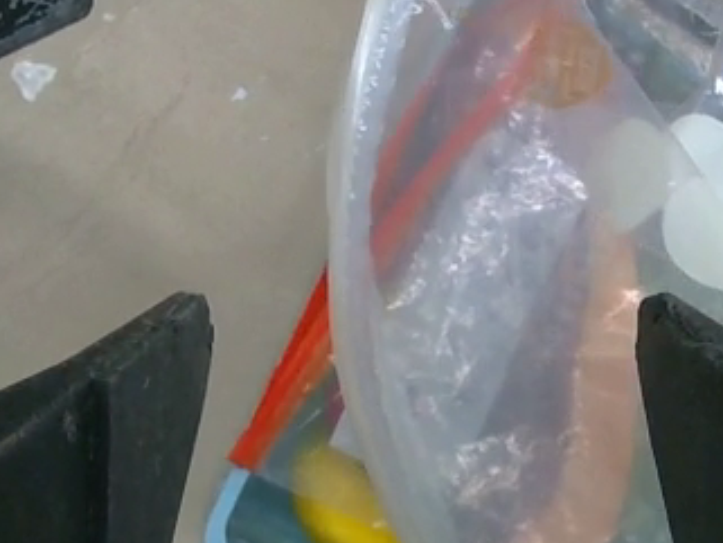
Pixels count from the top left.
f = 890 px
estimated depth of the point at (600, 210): 0.201m.
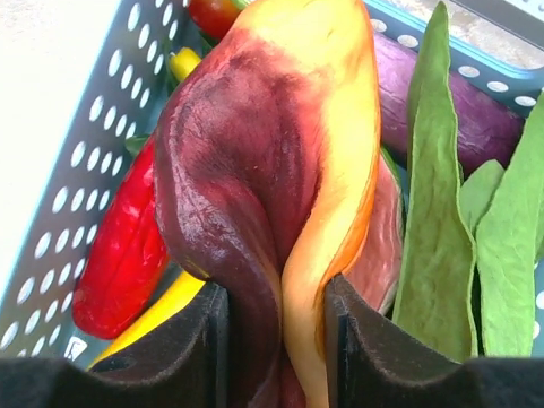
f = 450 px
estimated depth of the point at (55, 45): 0.199m.
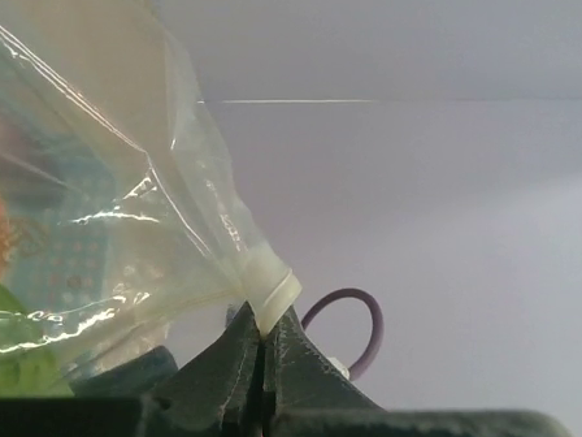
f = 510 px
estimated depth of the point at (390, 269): 0.884m.
